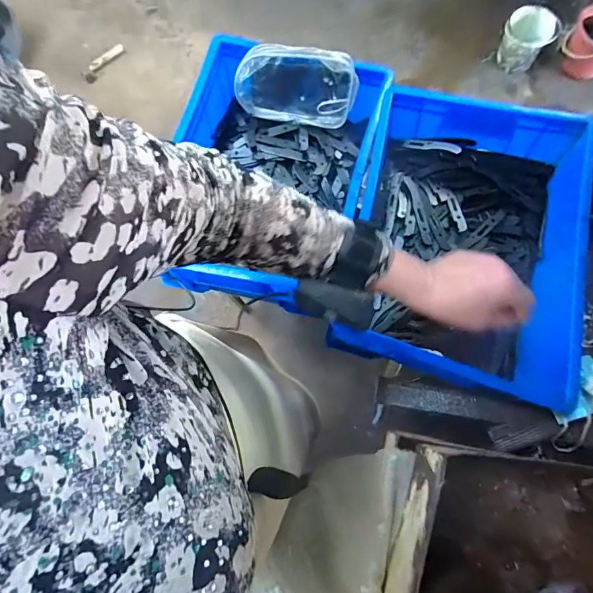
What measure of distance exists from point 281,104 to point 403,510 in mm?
639

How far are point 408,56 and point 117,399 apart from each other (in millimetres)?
2033

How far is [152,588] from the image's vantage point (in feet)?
0.50

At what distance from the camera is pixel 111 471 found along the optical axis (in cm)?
14.9

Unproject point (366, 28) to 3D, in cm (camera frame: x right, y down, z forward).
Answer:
(34.8, -132.3, 181.1)

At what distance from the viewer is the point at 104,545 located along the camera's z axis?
144 mm

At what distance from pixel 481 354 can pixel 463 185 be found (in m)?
0.28

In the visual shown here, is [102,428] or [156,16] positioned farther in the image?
[156,16]

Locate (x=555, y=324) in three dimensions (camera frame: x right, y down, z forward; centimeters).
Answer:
(34.6, 3.7, 49.4)

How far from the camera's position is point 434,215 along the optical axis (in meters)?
0.60

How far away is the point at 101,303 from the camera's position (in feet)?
0.53

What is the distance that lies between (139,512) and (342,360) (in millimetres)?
1081

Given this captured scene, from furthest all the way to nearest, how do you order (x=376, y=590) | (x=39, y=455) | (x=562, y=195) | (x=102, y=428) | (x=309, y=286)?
(x=562, y=195)
(x=376, y=590)
(x=309, y=286)
(x=102, y=428)
(x=39, y=455)

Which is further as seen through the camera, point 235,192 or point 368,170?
point 368,170

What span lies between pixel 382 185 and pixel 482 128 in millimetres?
181

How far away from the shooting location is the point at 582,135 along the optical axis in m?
0.53

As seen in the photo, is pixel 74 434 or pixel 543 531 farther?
pixel 543 531

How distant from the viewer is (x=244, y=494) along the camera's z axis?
0.664 ft

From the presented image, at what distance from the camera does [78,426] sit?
0.14m

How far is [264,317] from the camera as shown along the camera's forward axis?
1.27m

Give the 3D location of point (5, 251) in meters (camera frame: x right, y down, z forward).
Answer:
(-0.090, -0.014, 0.116)

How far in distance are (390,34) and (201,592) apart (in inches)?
85.99

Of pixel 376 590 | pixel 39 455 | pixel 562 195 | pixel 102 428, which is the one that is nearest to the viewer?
pixel 39 455
